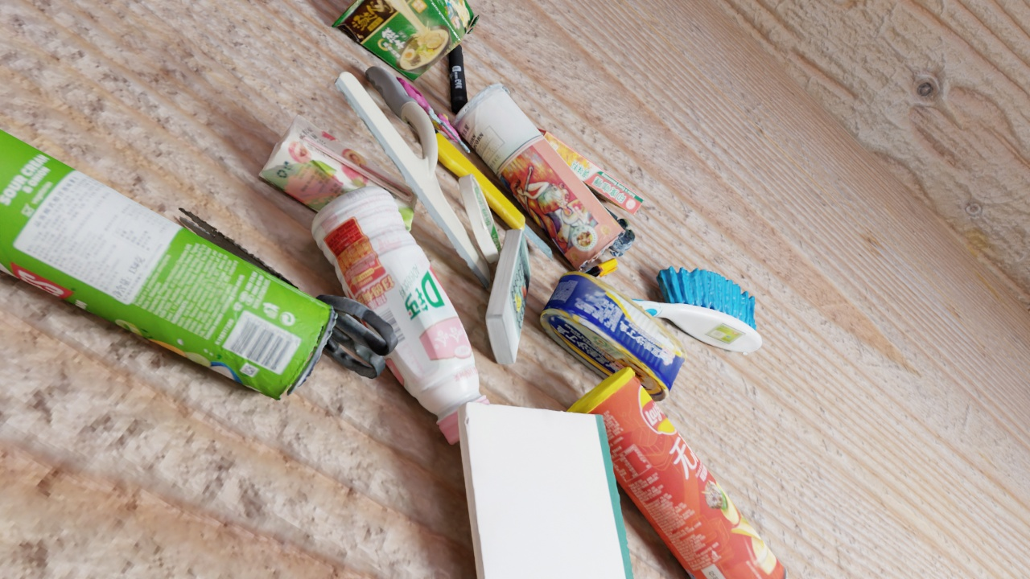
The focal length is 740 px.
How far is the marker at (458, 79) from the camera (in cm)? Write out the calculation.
Opposite edges: (454, 48), (459, 110)
Actual size across the line of sight ≈ 7.5 cm
Apparent size = √((459 − 454)² + (110 − 48)²) = 62 px
Depth = focal length × actual size ÷ apparent size = 740 × 7.5 ÷ 62 = 89.5 cm
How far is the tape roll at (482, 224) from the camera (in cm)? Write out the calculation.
Opposite edges: (465, 175), (496, 262)
Actual size across the line of sight ≈ 8.7 cm
Apparent size = √((496 − 465)² + (262 − 175)²) = 92 px
Depth = focal length × actual size ÷ apparent size = 740 × 8.7 ÷ 92 = 70.0 cm
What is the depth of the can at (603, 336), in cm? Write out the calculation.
Opposite edges: (550, 295), (676, 375)
Actual size across the line of sight ≈ 14.1 cm
Apparent size = √((676 − 550)² + (375 − 295)²) = 149 px
Depth = focal length × actual size ÷ apparent size = 740 × 14.1 ÷ 149 = 70.0 cm
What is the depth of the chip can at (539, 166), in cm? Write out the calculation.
Opposite edges: (472, 98), (602, 253)
Actual size across the line of sight ≈ 22.1 cm
Apparent size = √((602 − 472)² + (253 − 98)²) = 202 px
Depth = focal length × actual size ÷ apparent size = 740 × 22.1 ÷ 202 = 81.0 cm
